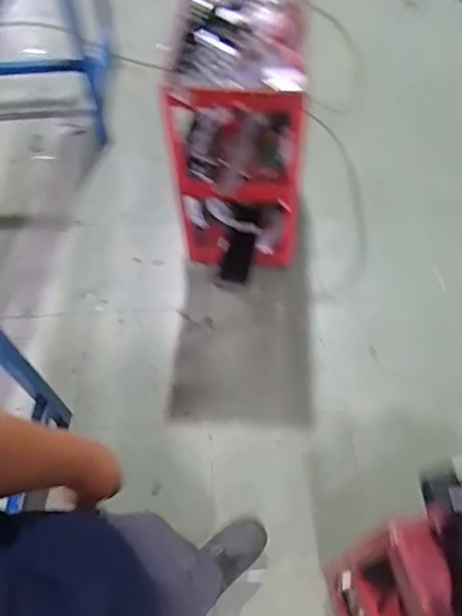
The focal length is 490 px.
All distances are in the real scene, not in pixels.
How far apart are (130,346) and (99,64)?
4.777ft

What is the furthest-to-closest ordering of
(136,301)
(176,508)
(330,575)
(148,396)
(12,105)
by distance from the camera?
(12,105) → (136,301) → (148,396) → (176,508) → (330,575)

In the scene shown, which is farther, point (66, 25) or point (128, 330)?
point (66, 25)

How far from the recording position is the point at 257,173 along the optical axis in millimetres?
1486

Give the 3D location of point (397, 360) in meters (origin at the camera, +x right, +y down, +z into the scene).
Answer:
(0.568, 0.180, 1.677)

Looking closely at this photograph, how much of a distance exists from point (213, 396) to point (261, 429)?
7.20 inches

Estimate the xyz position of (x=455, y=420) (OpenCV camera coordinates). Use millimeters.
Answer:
(713, 356, 1556)

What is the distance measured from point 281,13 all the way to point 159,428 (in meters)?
1.234

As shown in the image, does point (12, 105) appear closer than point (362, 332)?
No

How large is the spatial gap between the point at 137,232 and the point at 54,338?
533 mm

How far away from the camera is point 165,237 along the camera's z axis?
6.108 ft

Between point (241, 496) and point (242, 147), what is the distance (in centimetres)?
99.1

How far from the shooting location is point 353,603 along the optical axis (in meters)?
1.106

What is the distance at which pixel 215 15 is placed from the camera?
138.6 centimetres

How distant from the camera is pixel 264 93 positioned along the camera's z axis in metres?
1.199

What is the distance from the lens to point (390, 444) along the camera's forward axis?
1.413 m

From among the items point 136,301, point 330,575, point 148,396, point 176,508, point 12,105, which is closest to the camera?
point 330,575

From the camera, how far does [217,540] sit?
1.219m

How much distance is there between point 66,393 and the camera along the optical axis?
1535 millimetres

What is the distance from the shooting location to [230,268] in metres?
1.659

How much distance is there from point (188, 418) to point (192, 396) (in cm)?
7.0

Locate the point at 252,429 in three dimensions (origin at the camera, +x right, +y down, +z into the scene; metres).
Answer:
(0.064, 0.359, 1.449)

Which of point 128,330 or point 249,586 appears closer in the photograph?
point 249,586
